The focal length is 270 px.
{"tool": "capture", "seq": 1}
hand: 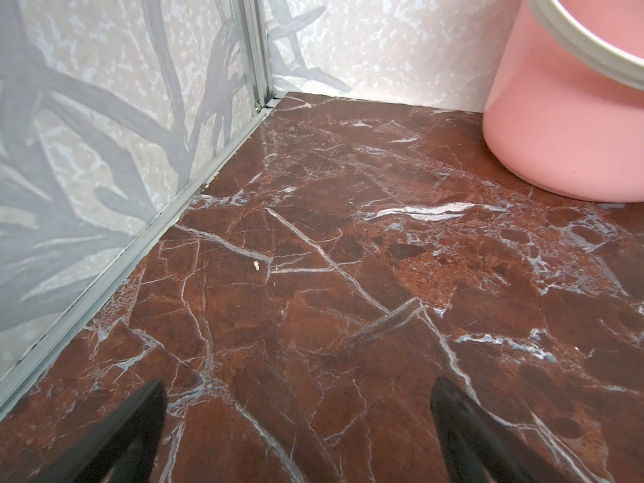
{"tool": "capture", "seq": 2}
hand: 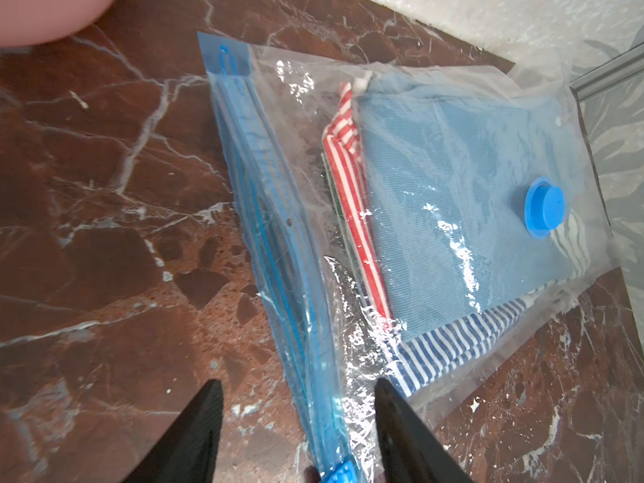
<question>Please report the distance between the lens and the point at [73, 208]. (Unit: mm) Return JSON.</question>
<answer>{"value_mm": 141}</answer>
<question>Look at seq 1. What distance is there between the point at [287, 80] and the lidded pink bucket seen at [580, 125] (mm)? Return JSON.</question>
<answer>{"value_mm": 364}</answer>
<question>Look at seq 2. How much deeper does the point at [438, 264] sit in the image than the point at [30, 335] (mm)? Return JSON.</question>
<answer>{"value_mm": 87}</answer>
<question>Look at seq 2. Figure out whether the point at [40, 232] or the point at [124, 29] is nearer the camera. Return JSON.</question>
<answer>{"value": "point at [40, 232]"}</answer>
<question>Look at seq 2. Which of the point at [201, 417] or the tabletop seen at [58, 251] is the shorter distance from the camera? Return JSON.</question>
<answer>{"value": "point at [201, 417]"}</answer>
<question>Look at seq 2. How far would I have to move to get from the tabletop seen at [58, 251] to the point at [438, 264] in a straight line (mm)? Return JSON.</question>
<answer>{"value_mm": 243}</answer>
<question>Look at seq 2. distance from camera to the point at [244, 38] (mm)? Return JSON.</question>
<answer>{"value_mm": 213}</answer>
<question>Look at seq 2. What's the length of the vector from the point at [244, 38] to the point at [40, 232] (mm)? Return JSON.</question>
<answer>{"value_mm": 192}</answer>
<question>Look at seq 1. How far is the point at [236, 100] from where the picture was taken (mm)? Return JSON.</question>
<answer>{"value_mm": 418}</answer>
